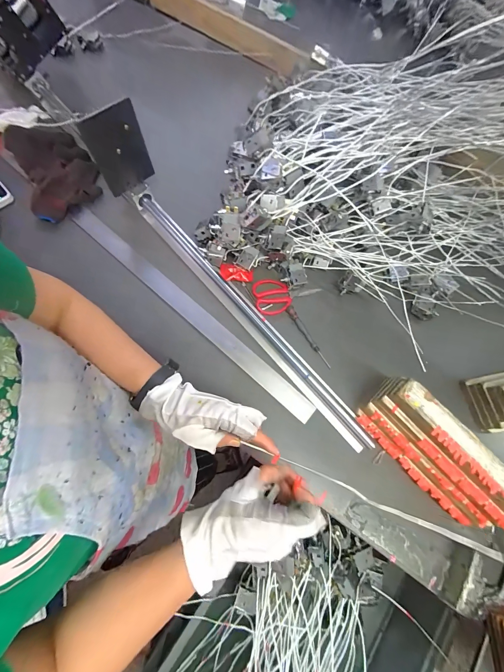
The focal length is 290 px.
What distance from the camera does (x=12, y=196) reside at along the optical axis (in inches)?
24.19

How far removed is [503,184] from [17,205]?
1.052m

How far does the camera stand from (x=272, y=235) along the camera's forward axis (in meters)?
0.517

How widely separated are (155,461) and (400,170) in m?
0.664

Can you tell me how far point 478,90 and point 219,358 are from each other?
2.206 feet

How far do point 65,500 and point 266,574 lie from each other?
16.88 inches

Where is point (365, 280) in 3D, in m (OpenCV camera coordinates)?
(0.219, -0.108, 0.556)

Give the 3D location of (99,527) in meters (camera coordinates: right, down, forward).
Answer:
(-0.135, 0.170, 0.254)

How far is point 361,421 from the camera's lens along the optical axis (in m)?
0.509

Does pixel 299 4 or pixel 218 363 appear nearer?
pixel 218 363

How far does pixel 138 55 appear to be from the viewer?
79.2 centimetres

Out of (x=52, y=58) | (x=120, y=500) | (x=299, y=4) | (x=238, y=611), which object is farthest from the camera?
(x=299, y=4)

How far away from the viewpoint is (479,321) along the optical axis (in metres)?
0.554

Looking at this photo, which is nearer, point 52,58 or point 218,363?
point 218,363

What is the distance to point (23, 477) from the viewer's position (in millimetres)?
202

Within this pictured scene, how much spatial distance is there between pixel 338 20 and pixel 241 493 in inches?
58.24

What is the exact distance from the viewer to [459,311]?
1.822 ft

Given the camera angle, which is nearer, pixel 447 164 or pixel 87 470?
pixel 87 470

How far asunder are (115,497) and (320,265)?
1.695 feet

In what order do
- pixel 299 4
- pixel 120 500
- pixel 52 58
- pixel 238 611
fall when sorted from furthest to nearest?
pixel 299 4
pixel 52 58
pixel 238 611
pixel 120 500

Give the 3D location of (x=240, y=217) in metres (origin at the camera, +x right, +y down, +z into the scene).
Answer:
(-0.019, -0.196, 0.476)

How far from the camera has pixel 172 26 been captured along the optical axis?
838 millimetres

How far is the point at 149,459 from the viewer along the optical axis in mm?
356
